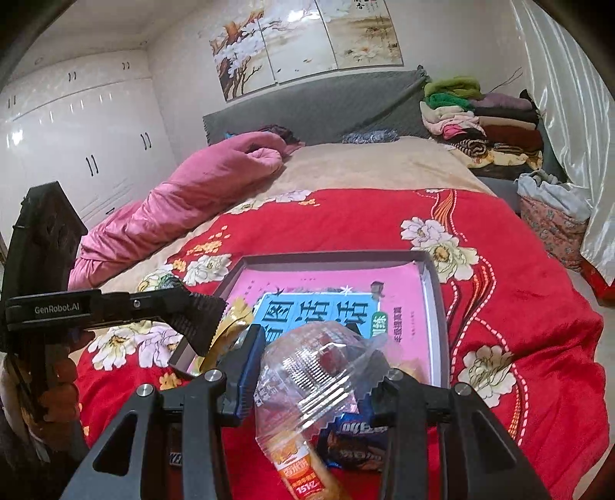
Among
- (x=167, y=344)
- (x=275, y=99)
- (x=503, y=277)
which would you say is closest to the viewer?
(x=503, y=277)

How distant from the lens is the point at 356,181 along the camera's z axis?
73.1 cm

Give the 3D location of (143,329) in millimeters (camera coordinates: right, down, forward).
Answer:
(-298, 112, 352)

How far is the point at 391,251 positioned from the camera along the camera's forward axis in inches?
12.55

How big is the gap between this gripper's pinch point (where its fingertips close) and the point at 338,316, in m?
0.161

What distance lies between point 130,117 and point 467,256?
3130mm

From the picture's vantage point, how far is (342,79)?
1.509 meters

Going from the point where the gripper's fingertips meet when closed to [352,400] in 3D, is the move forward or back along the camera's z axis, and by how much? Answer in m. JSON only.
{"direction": "back", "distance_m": 0.051}

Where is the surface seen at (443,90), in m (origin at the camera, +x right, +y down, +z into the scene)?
(0.966, -1.249, 1.071)

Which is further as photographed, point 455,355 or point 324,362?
point 455,355

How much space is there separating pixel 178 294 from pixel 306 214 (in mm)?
442

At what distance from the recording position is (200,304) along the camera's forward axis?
16.4cm

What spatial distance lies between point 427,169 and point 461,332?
74.6 cm

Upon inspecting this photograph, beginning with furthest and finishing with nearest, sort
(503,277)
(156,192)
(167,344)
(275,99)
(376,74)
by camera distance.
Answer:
(275,99), (376,74), (156,192), (167,344), (503,277)

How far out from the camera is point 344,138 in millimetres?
1656

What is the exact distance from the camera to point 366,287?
0.312 m

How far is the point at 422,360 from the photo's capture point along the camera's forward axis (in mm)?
204

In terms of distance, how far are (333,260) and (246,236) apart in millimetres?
242

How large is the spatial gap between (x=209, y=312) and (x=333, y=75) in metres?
2.294

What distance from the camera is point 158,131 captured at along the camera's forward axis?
82.81 inches

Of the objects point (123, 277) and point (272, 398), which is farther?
point (123, 277)

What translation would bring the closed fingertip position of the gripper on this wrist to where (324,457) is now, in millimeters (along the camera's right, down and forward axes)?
(16, 123, 24)

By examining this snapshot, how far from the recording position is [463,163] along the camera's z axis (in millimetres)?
1101

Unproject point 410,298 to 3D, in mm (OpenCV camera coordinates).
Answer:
(131, 37, 272)

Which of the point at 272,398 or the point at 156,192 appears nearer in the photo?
the point at 272,398

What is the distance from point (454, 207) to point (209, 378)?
56.2cm

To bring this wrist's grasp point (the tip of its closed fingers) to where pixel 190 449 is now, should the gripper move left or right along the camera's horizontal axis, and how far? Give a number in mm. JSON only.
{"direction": "left", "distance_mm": 32}
